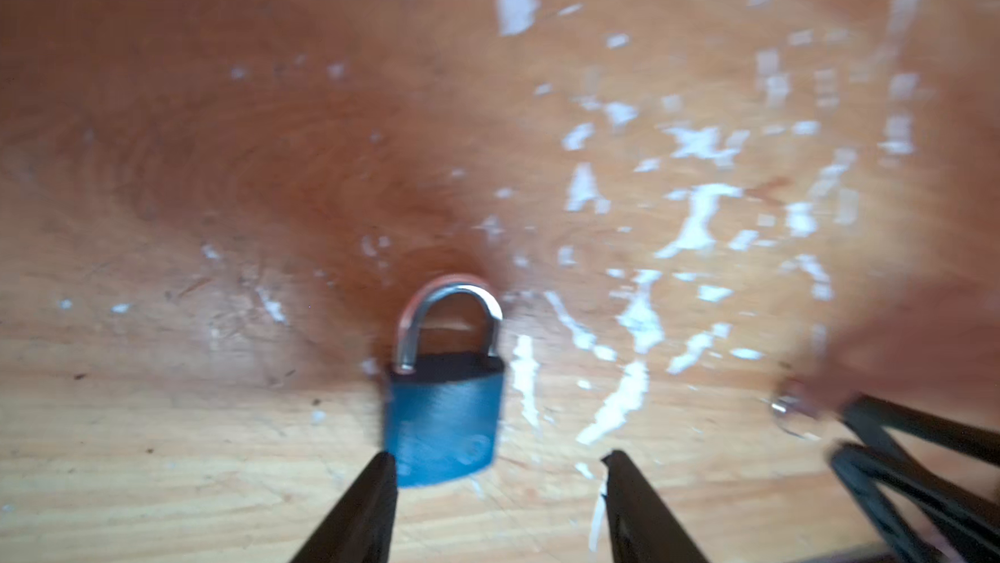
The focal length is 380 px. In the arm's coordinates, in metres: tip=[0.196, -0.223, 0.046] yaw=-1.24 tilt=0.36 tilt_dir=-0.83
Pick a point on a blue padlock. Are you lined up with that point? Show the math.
Blue padlock: pixel (445, 427)
Spot straight below the gripper: (470, 411)
Error right in the picture ~ -0.008 m
Error up in the picture ~ -0.004 m
Picture right, in the arm's axes = (cos(yaw), sin(yaw)) = (cos(-1.24), sin(-1.24)) = (0.325, -0.946)
Picture up, in the arm's axes = (-sin(yaw), cos(yaw)) = (0.946, 0.325)
Move = error right * picture right + error up * picture up = -0.008 * (0.325, -0.946) + (-0.004) * (0.946, 0.325) = (-0.006, 0.006) m
Target = tip + move = (0.196, -0.223) + (-0.006, 0.006) = (0.190, -0.217) m
Length of the move = sqrt((-0.006)**2 + 0.006**2) = 0.008 m
Lined up (within 0.02 m)? 0.008 < 0.02, so yes
